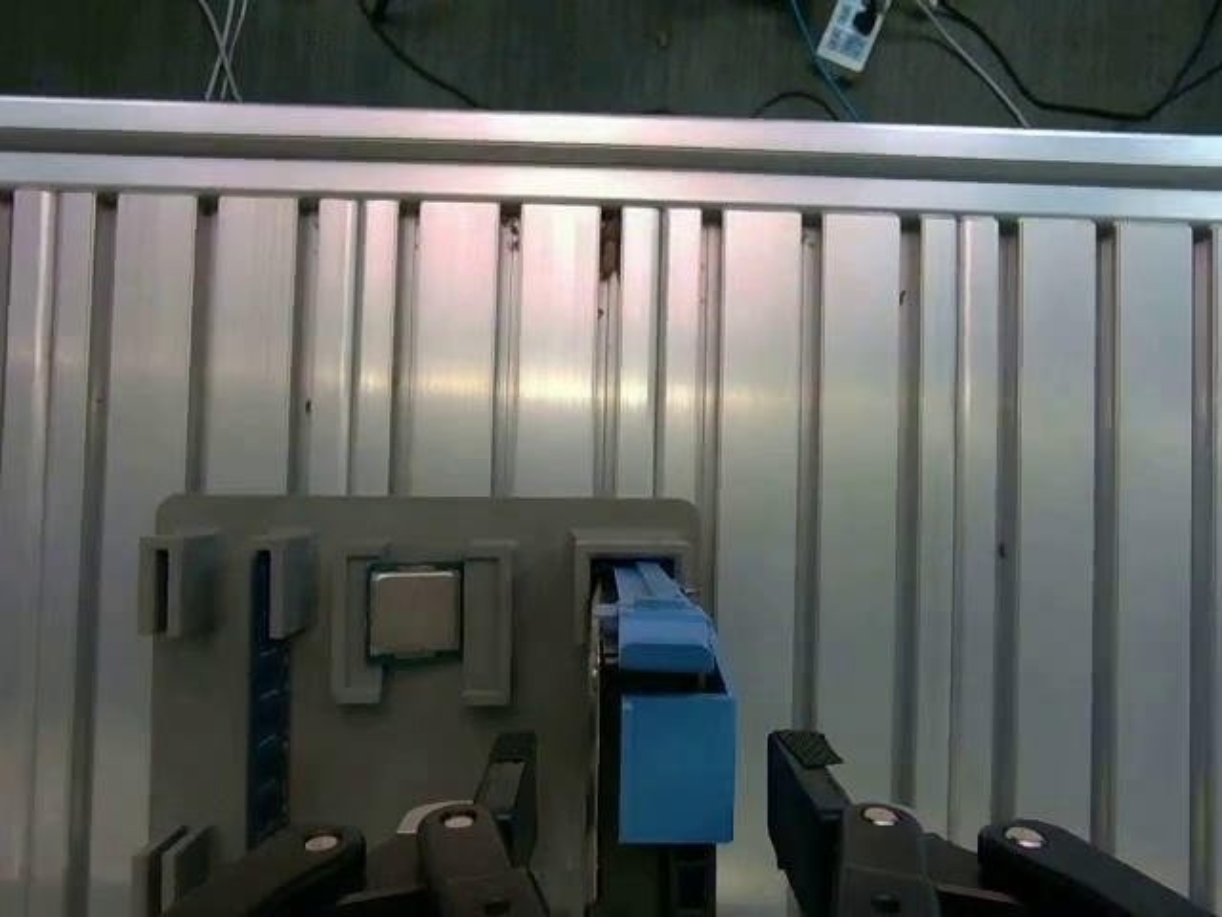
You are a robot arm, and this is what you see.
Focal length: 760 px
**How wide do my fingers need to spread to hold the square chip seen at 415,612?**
0.032 m

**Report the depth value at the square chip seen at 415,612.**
0.276 m

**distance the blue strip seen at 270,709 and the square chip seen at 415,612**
0.061 m

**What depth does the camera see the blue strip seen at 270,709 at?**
0.269 m

